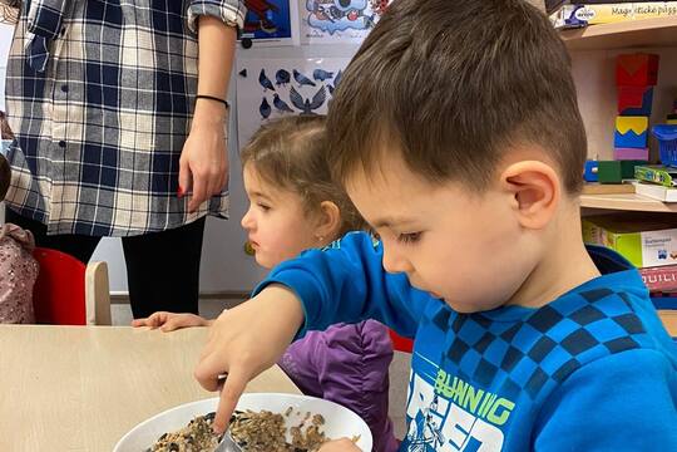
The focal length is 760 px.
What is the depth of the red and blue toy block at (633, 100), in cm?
186.8
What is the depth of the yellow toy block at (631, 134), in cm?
185.7
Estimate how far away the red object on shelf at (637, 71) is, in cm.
184.8
